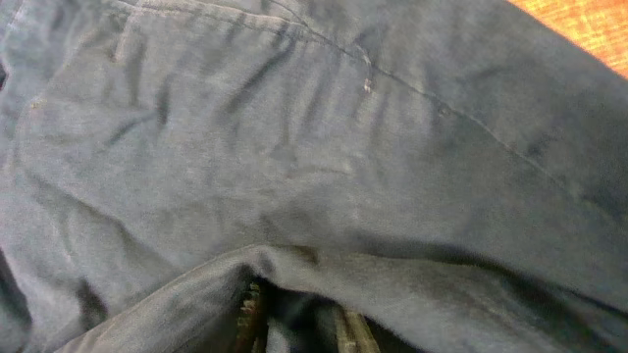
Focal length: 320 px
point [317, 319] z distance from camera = 10.2 centimeters
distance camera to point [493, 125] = 10.5 centimeters
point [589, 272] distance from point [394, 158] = 6.2 centimeters
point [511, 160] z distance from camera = 10.2 centimeters
